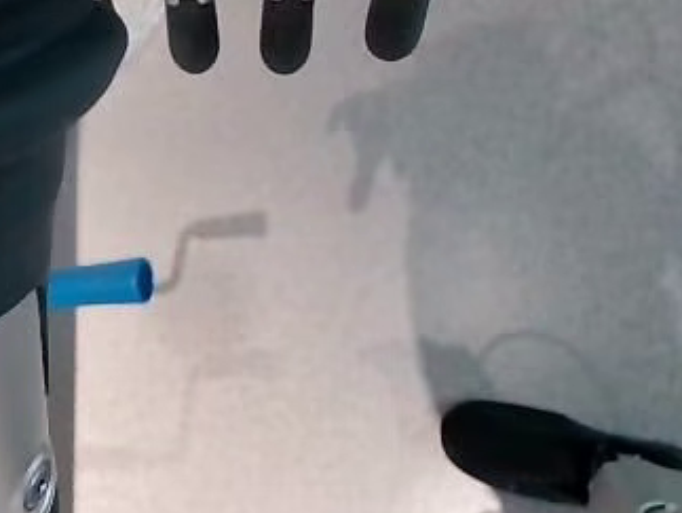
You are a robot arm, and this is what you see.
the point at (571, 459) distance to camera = 59.7 cm
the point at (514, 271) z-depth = 66.6 cm
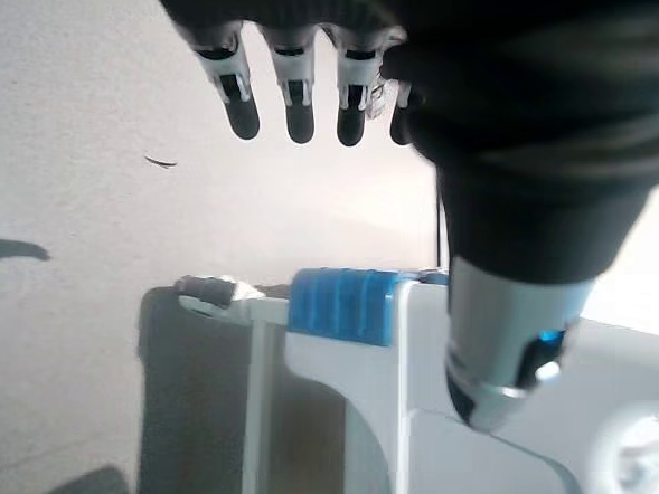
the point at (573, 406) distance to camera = 24.3 cm
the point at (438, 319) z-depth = 29.5 cm
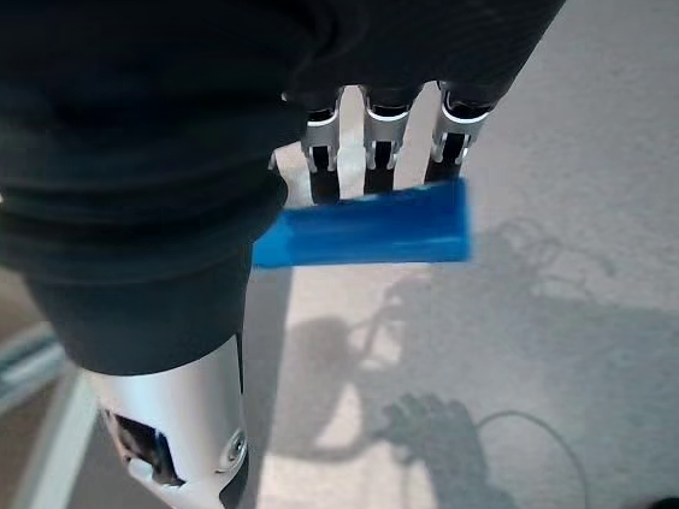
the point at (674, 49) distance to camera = 58.7 cm
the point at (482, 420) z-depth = 41.1 cm
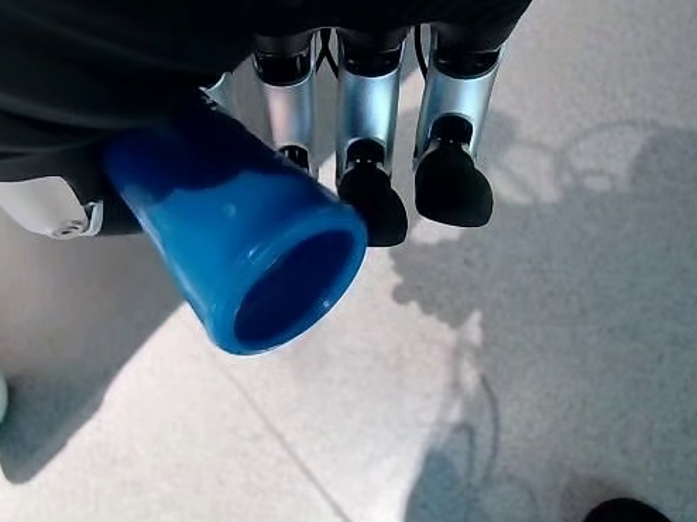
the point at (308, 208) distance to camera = 8.3 cm
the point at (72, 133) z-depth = 7.3 cm
